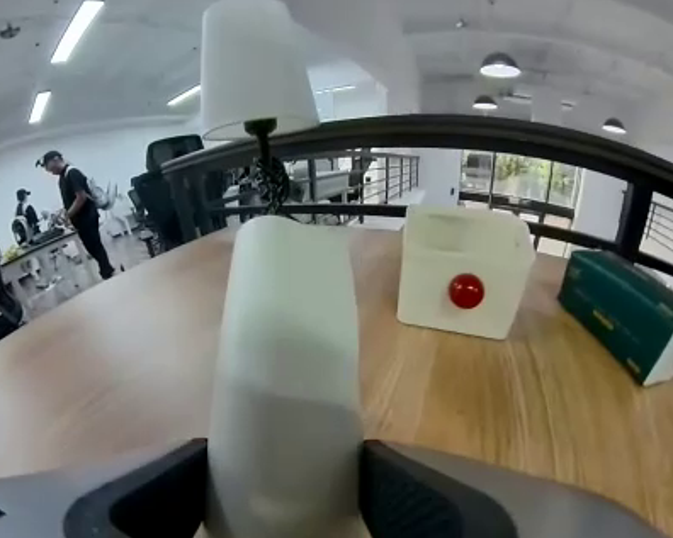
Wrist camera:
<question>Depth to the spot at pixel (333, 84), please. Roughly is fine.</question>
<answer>456 cm or so.</answer>
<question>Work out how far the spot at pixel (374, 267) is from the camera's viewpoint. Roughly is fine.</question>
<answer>The spot at pixel (374, 267) sits about 41 cm away.</answer>
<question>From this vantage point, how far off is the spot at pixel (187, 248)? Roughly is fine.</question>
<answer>58 cm from the camera.</answer>
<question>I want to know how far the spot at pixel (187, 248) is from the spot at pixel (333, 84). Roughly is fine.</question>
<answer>Estimated: 528 cm.</answer>
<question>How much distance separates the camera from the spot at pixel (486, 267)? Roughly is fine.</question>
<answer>The depth is 23 cm.</answer>
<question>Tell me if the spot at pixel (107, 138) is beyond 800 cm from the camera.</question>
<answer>no</answer>
